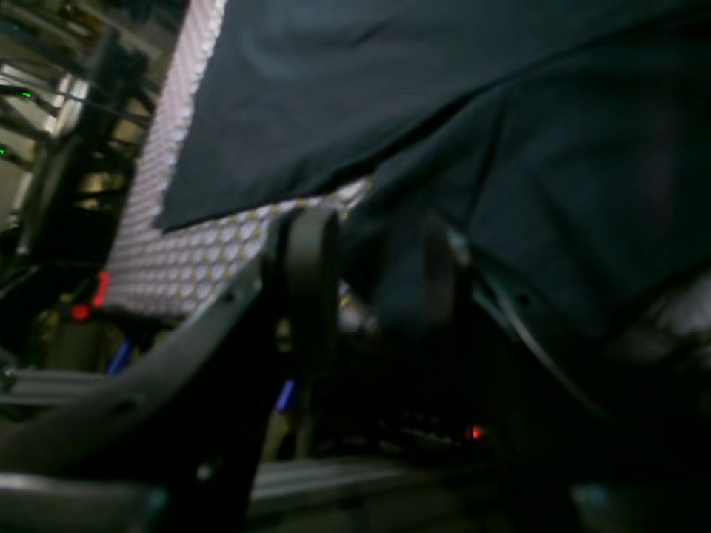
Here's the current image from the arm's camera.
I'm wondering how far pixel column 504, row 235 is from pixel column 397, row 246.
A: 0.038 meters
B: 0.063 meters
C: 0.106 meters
B: 0.063 meters
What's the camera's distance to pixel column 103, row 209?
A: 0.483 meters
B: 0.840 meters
B: 0.840 meters
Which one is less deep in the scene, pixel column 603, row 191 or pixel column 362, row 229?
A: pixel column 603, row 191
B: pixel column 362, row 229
A: pixel column 603, row 191
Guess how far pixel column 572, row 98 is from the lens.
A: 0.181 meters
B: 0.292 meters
A: 0.181 meters
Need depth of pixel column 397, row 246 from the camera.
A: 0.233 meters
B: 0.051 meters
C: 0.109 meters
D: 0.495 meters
A: 0.233 meters
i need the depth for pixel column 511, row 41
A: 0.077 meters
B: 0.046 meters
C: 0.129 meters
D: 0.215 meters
D: 0.215 meters
